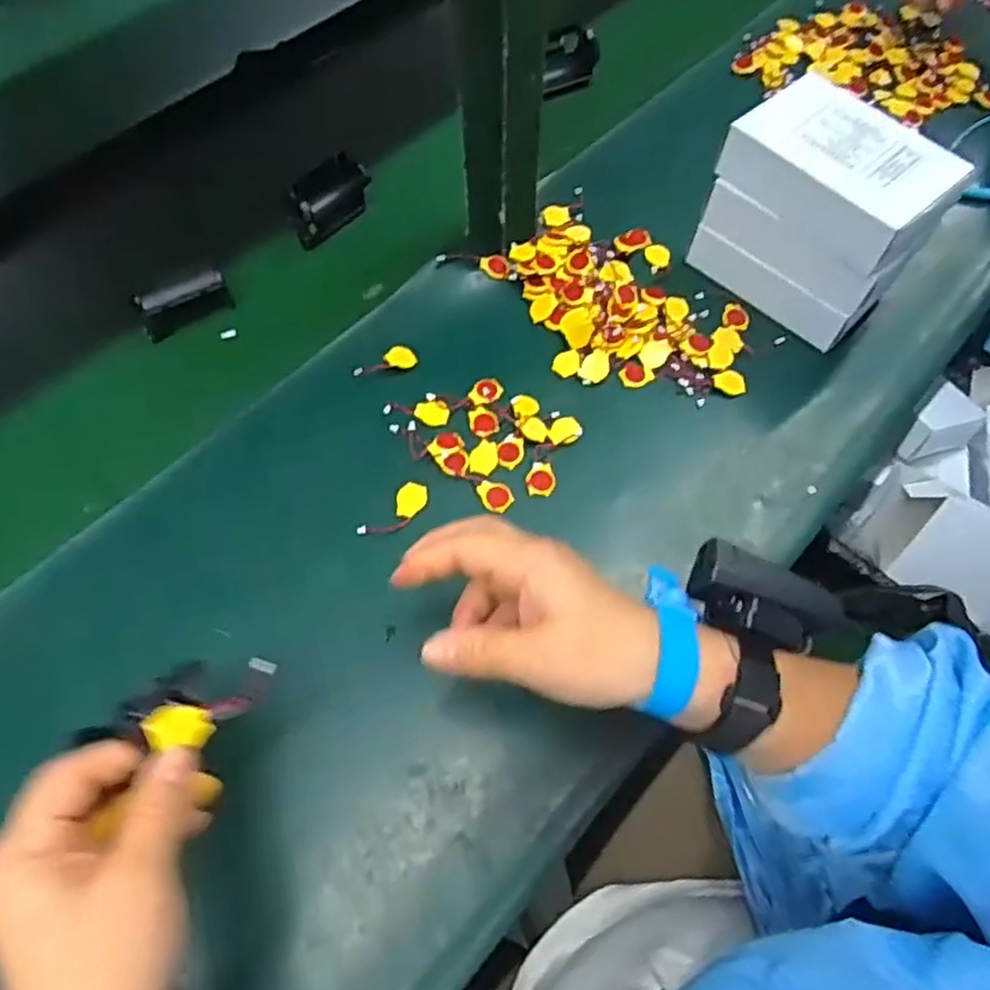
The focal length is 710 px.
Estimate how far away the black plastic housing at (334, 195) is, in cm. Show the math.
Endpoints: (295, 228), (369, 175)
True size: about 7.6 cm
Apparent size = sqrt((369 - 295)^2 + (228 - 175)^2) = 91 px
Depth = focal length * true size / apparent size = 710 * 7.6 / 91 = 59.3 cm
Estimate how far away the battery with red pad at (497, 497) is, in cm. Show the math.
Endpoints: (478, 497), (514, 497)
True size: about 2.4 cm
Apparent size = 514 - 478 = 36 px
Depth = focal length * true size / apparent size = 710 * 2.4 / 36 = 47.3 cm
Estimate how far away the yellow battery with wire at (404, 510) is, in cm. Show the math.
Endpoints: (365, 536), (421, 484)
True size: about 5.2 cm
Apparent size = sqrt((421 - 365)^2 + (536 - 484)^2) = 76 px
Depth = focal length * true size / apparent size = 710 * 5.2 / 76 = 48.6 cm
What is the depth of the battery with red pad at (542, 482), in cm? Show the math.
Endpoints: (540, 462), (540, 497)
True size: about 2.4 cm
Apparent size = 497 - 462 = 35 px
Depth = focal length * true size / apparent size = 710 * 2.4 / 35 = 48.7 cm
